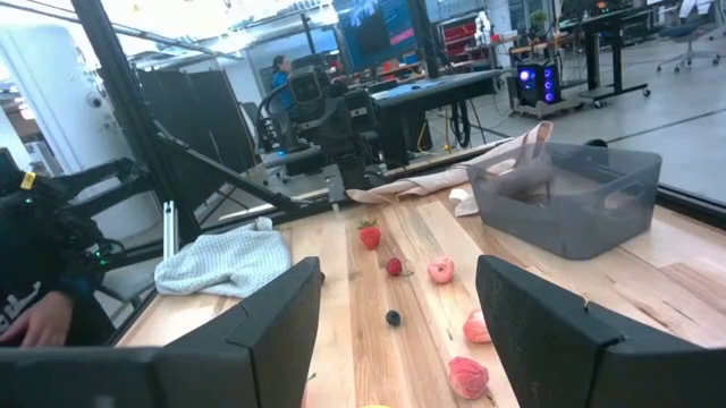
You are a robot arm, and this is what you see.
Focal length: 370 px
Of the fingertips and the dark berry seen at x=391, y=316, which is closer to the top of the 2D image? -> the fingertips
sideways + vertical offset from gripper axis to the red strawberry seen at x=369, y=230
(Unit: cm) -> left by 0.5 cm and down by 17.2 cm
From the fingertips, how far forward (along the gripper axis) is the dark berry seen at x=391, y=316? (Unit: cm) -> 21.7 cm
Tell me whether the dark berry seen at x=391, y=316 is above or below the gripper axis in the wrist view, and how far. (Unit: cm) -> down by 18.1 cm
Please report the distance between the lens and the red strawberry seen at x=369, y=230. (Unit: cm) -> 55.5 cm
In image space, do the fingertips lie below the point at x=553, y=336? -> no
